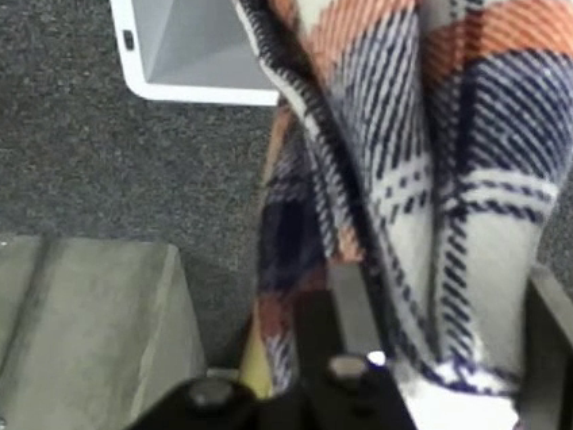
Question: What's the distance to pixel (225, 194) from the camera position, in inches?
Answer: 75.6 inches

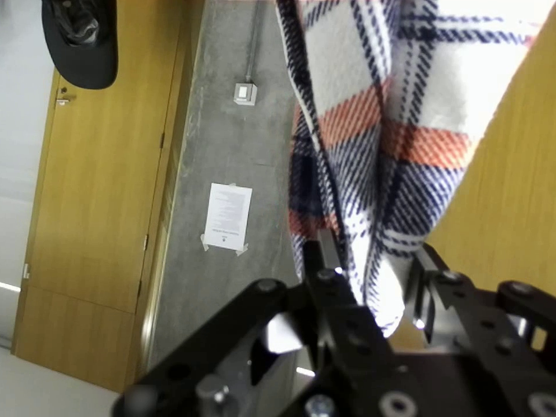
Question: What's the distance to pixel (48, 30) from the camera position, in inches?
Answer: 77.8 inches

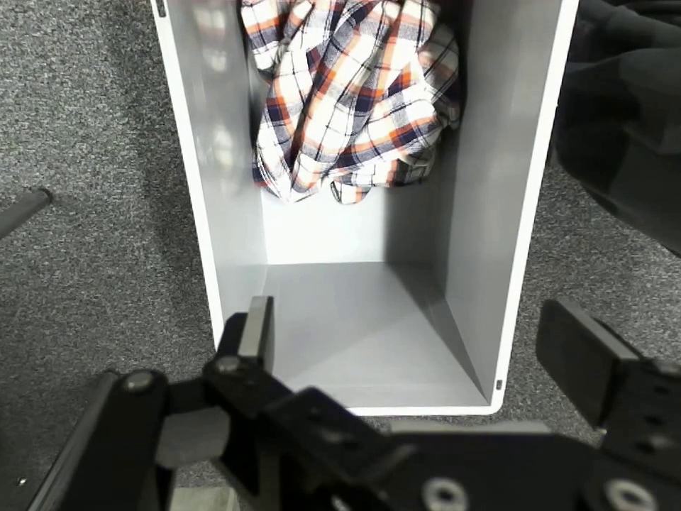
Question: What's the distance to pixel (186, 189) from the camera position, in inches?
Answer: 51.1 inches

